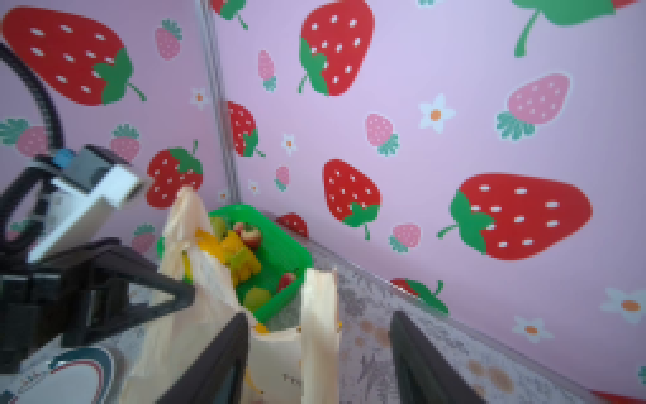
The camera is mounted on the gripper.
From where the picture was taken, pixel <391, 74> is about 44.0 cm away.
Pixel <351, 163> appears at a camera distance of 57.0 cm.
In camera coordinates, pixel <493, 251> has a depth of 44.7 cm.
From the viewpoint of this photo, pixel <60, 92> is 47.7 cm away.
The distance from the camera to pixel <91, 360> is 43.2 cm.
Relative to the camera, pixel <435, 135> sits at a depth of 43.5 cm.
